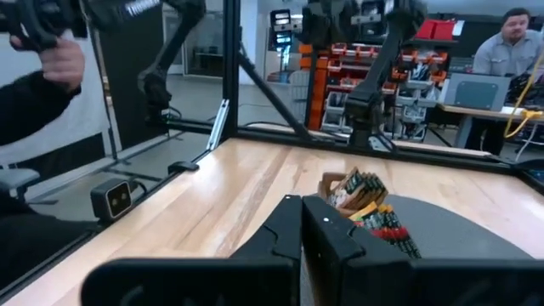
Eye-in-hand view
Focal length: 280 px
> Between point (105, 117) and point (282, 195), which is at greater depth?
Point (105, 117).
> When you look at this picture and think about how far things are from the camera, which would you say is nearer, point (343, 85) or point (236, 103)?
Point (236, 103).
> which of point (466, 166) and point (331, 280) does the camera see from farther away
Point (466, 166).
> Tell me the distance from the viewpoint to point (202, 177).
544 mm.
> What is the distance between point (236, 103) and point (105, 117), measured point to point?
2081 mm.
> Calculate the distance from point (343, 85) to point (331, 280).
2349 mm.
